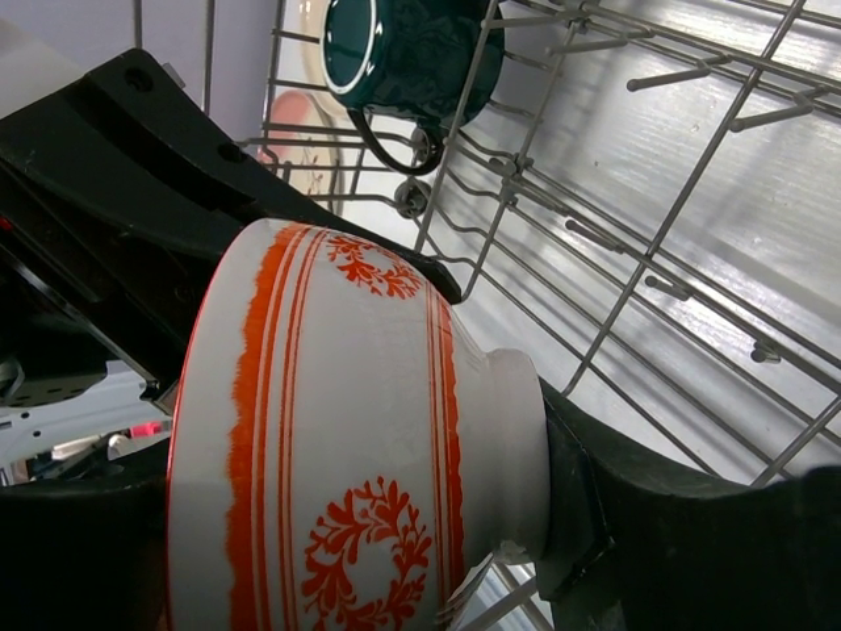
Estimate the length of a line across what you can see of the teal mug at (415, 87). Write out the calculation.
Physical span ≈ 8.2 cm
Opposite edges: (327, 87), (463, 87)
Span in the image = 463 − 327 = 136 px
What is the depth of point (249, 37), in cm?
65.8
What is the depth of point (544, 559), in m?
0.112
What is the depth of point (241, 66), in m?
0.673
